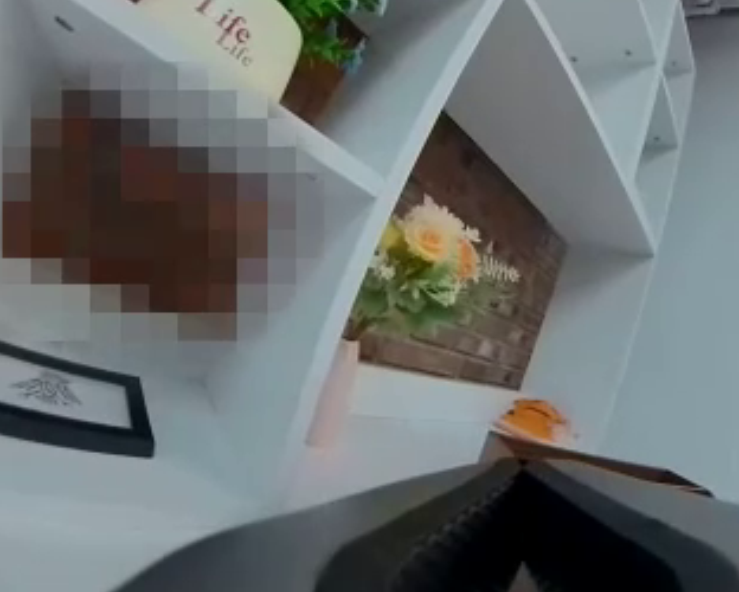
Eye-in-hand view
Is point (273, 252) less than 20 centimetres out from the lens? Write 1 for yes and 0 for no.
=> 0
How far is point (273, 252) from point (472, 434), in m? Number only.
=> 0.479
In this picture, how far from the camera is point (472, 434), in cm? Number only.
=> 62.4
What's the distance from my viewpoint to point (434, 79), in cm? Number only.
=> 25.2
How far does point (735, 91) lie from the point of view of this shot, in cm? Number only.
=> 73.2
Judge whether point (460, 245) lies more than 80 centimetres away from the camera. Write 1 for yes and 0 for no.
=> 0
